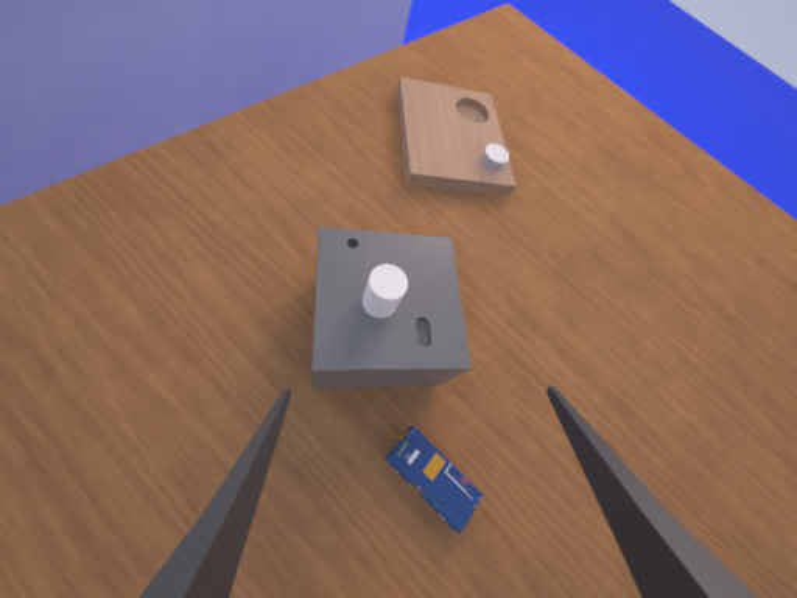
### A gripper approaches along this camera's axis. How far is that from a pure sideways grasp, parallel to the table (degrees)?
63

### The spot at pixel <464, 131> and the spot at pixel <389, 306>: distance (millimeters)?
309

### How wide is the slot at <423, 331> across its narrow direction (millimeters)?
10

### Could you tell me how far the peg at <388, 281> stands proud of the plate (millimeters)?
32

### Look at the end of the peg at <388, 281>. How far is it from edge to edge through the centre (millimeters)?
24

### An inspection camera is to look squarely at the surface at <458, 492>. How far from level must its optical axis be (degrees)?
90

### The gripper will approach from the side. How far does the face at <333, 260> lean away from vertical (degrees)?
90

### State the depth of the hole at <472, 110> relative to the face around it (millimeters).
11

